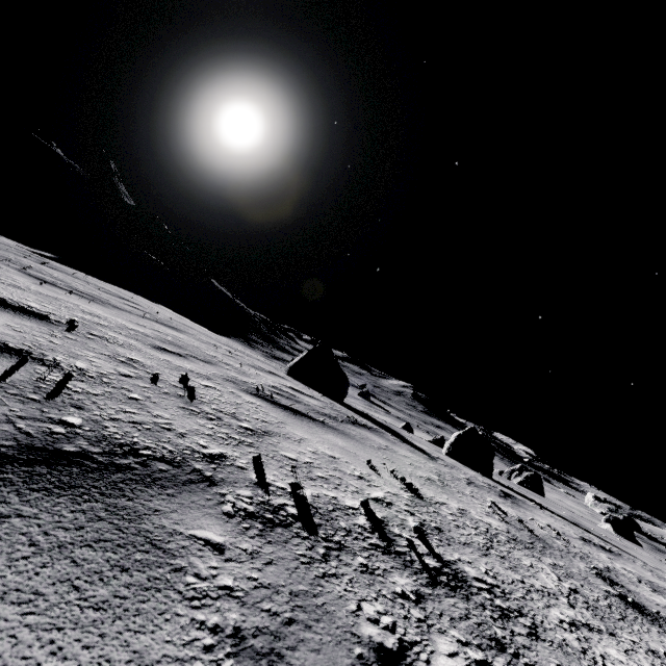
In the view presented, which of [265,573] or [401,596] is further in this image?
[401,596]

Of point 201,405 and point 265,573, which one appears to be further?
point 201,405

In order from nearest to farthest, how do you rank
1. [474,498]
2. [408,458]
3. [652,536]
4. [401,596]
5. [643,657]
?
[401,596] → [643,657] → [474,498] → [408,458] → [652,536]

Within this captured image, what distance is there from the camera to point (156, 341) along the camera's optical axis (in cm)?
373

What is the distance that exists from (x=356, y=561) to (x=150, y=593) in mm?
672

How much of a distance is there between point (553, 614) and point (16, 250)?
11.8 metres

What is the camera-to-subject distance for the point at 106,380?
176 centimetres

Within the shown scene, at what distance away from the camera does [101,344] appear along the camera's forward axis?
2434mm

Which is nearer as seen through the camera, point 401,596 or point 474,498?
point 401,596

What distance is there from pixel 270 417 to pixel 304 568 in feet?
5.43

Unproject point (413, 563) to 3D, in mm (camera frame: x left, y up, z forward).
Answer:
(-308, -881, 1272)

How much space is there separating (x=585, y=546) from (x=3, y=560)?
14.8 ft

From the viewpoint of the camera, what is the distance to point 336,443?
9.02 feet

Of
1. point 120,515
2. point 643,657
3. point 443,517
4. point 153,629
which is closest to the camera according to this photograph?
point 153,629

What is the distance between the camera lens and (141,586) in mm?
681

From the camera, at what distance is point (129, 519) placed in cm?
85

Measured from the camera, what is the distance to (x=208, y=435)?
163 cm

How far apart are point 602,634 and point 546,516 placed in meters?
3.54

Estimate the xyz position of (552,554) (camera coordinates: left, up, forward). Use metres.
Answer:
(-1.56, -1.58, 2.38)

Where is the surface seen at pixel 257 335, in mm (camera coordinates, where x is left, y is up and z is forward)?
(11321, -390, 49969)

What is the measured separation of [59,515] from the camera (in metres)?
0.77

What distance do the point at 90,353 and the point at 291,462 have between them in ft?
4.83

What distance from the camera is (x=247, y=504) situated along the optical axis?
1.17m
